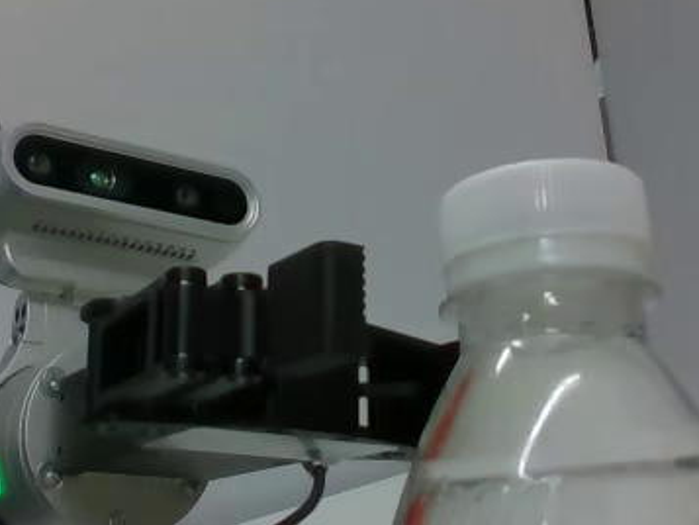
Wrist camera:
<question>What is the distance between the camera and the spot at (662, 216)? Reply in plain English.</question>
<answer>The spot at (662, 216) has a depth from the camera of 81.8 centimeters.</answer>
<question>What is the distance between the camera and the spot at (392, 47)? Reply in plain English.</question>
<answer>The spot at (392, 47) has a depth from the camera of 81.0 centimeters.</answer>
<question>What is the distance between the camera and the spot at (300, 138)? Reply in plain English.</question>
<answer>The spot at (300, 138) has a depth from the camera of 80.6 centimeters.</answer>
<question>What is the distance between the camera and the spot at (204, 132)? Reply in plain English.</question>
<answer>The spot at (204, 132) has a depth from the camera of 78.9 centimeters.</answer>
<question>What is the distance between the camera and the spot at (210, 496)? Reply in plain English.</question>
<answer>The spot at (210, 496) has a depth from the camera of 84.4 centimeters.</answer>
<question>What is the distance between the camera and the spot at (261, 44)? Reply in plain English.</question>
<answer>The spot at (261, 44) has a depth from the camera of 78.8 centimeters.</answer>
